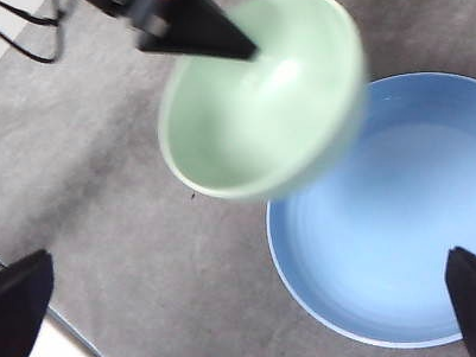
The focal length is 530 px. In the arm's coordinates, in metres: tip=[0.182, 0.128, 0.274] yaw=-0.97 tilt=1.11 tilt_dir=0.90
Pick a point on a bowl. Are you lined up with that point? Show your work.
Bowl: at (256, 91)
Where the gripper would land if lowered vertically: below the picture
Offset right in the picture ≈ -0.086 m
Offset up in the picture ≈ 0.216 m
Picture right, in the arm's axes = (cos(yaw), sin(yaw)) = (cos(-0.97), sin(-0.97)) = (0.565, -0.825)
Picture up, in the arm's axes = (-sin(yaw), cos(yaw)) = (0.825, 0.565)
Move = offset right × picture right + offset up × picture up = -0.086 × (0.565, -0.825) + 0.216 × (0.825, 0.565) = (0.130, 0.193) m
Target = tip + move = (0.182, 0.128) + (0.130, 0.193) = (0.312, 0.321) m
Length of the move = √(0.130² + 0.193²) = 0.233 m
Lined up (within 0.02 m)? 0.233 ≥ 0.02, so no
